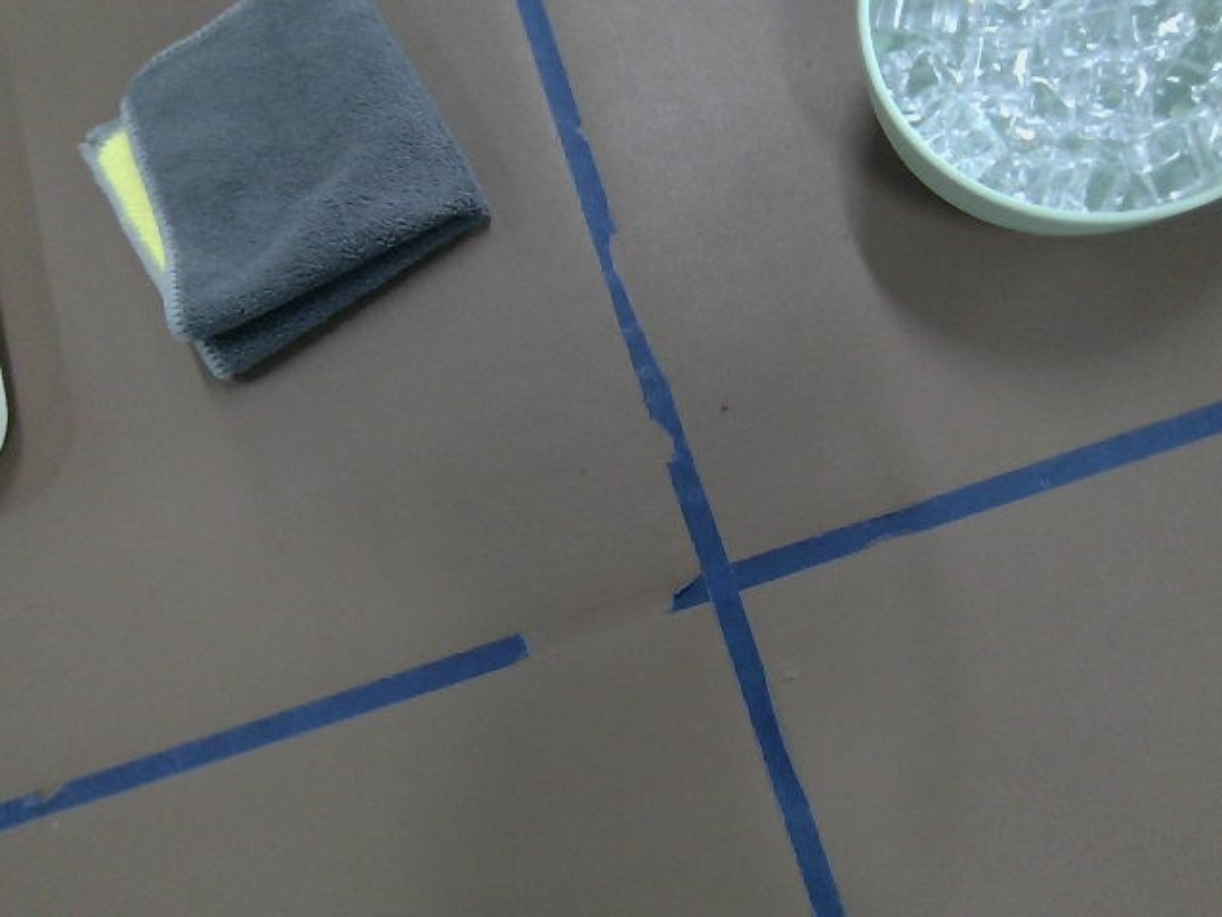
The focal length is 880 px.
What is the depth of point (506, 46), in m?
0.341
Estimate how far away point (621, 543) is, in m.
0.312
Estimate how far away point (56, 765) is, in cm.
33.2
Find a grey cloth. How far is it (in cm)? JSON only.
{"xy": [298, 180], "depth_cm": 33.0}
